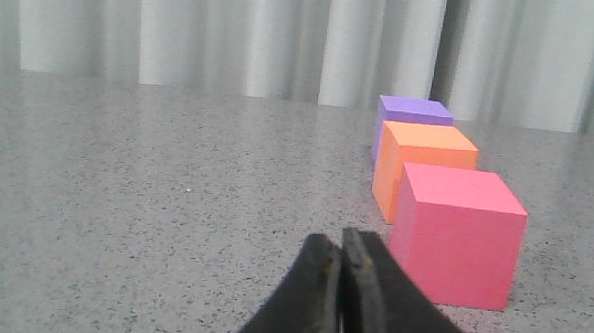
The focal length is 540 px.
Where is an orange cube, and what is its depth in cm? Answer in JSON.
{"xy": [406, 142], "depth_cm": 37.6}
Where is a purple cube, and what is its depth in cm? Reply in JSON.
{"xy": [394, 108], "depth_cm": 48.3}
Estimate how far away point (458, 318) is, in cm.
29.2
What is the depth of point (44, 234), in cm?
32.0
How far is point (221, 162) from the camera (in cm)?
46.6
